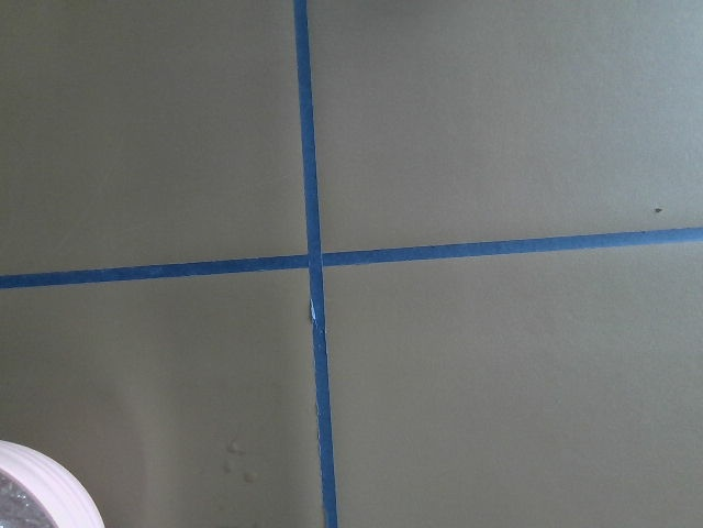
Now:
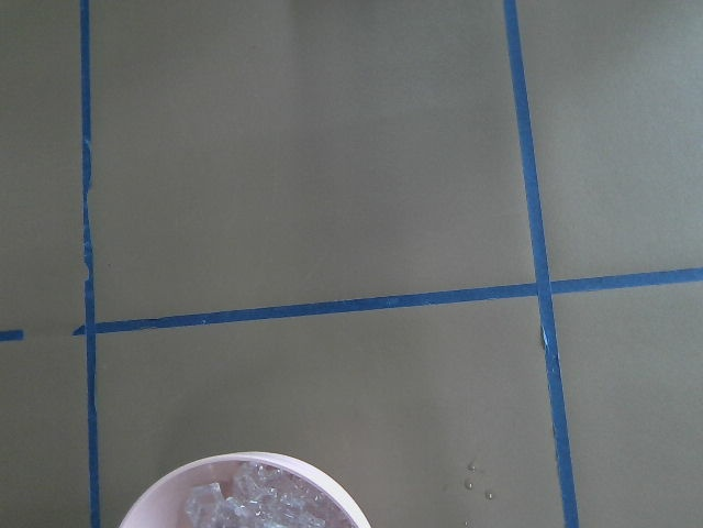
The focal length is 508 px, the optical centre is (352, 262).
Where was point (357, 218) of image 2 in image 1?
[121, 177]
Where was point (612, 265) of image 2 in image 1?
[383, 238]
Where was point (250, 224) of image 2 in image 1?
out of view
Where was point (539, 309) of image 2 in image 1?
[309, 282]
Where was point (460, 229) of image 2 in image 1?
[233, 194]
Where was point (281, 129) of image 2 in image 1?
[39, 71]
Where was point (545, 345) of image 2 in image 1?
[313, 320]
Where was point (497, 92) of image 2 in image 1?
[278, 49]
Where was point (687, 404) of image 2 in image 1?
[446, 380]
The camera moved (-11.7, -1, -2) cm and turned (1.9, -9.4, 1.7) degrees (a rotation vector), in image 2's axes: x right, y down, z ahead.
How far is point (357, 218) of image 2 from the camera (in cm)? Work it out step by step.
In image 1: (121, 177)
Lens distortion: small
Corrected for the turn = (121, 177) rotated by (-1.9, 9.4, -1.7) degrees = (214, 204)
Parallax in x = 214 - 357 = -143 px
Pixels from centre = 214 - 352 = -138 px
Depth = (focal length * move right - pixels from centre * move ahead) / parallax = (508 * (-11.7) - (-138) * (-2)) / (-143) = (-5943.6 - 276) / (-143) = -6219.6 / (-143) = 43.5 cm
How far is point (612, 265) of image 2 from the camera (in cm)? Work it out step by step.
In image 1: (383, 238)
Lens distortion: small
Corrected for the turn = (383, 238) rotated by (-1.9, 9.4, -1.7) degrees = (468, 252)
Parallax in x = 468 - 612 = -144 px
Pixels from centre = 468 - 352 = 116 px
Depth = (focal length * move right - pixels from centre * move ahead) / parallax = (508 * (-11.7) - 116 * (-2)) / (-144) = (-5943.6 - (-232)) / (-144) = -5711.6 / (-144) = 39.7 cm
